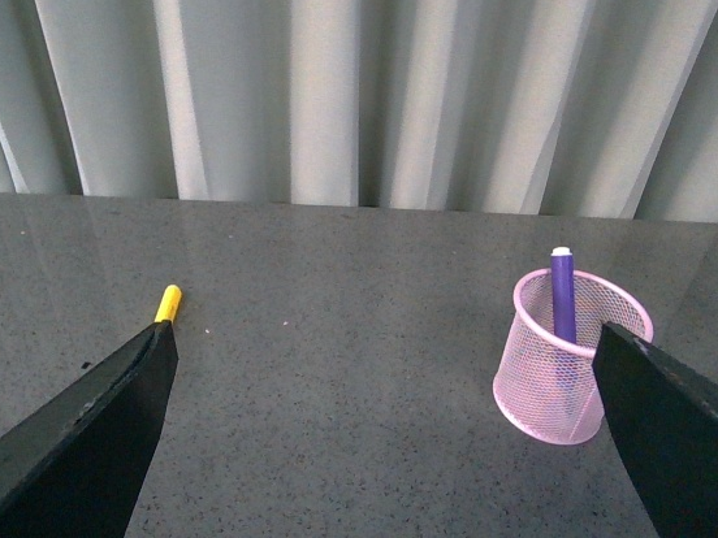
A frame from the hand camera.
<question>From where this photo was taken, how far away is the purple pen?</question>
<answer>36.9 centimetres</answer>
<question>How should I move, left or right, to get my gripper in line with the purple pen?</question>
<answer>Right</answer>
